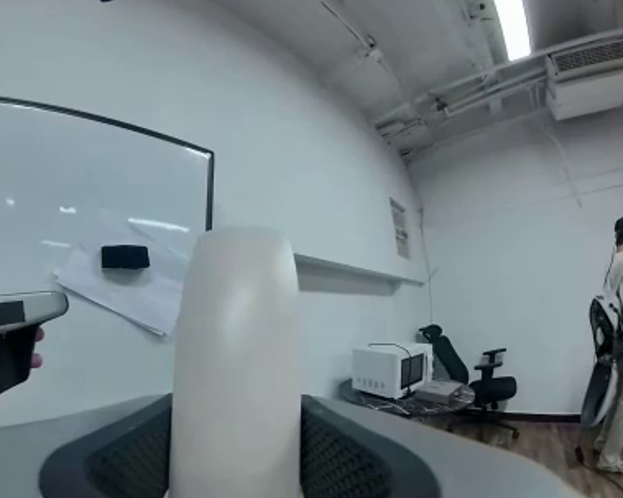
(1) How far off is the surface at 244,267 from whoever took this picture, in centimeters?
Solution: 9.4 centimeters.
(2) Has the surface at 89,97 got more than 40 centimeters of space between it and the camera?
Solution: Yes.
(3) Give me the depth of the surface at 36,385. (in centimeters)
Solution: 26.0 centimeters.
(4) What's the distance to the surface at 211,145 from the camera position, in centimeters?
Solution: 95.4 centimeters.
